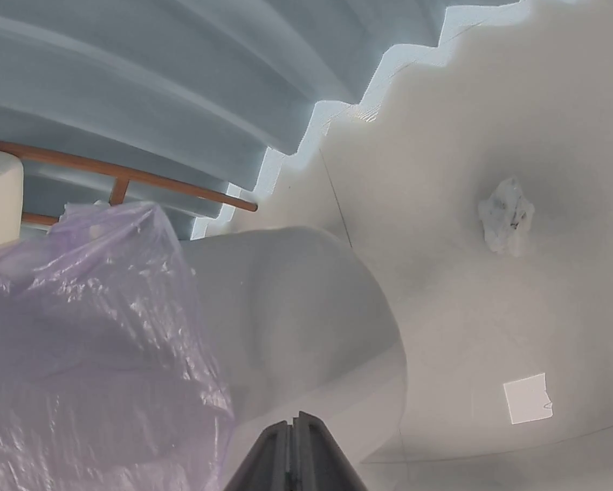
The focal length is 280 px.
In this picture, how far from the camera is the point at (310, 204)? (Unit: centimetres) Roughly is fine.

71 cm

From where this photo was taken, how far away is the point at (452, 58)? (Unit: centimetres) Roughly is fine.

53 cm

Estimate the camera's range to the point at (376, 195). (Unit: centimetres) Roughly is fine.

59 cm

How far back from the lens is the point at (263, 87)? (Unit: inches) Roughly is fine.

23 in

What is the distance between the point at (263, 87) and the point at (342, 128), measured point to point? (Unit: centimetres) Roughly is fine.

22 cm

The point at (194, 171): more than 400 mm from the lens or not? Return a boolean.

true

